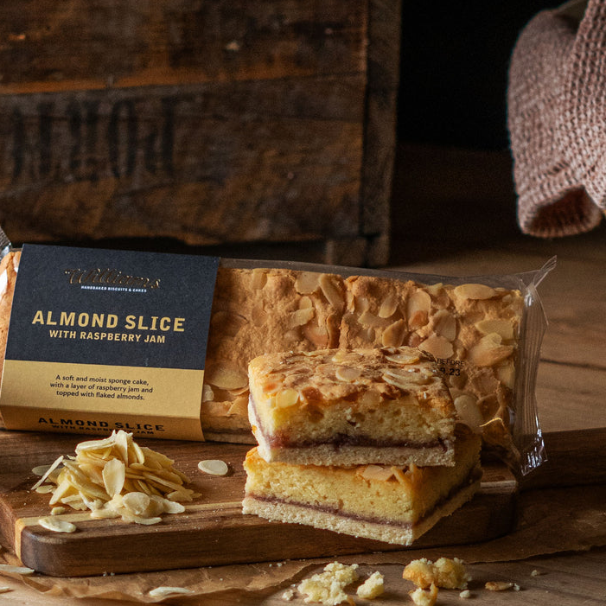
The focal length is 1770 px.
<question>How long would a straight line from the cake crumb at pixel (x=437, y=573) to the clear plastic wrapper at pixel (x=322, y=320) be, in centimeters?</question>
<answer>13.5 cm</answer>
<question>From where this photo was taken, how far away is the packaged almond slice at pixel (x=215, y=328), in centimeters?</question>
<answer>79.0 cm</answer>
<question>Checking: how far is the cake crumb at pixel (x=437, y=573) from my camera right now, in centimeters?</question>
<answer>70.5 cm</answer>
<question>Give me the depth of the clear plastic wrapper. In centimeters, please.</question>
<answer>78.5 cm</answer>
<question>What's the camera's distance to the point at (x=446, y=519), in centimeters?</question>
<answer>73.1 cm</answer>
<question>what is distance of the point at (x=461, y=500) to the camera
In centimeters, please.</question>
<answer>73.7 cm</answer>
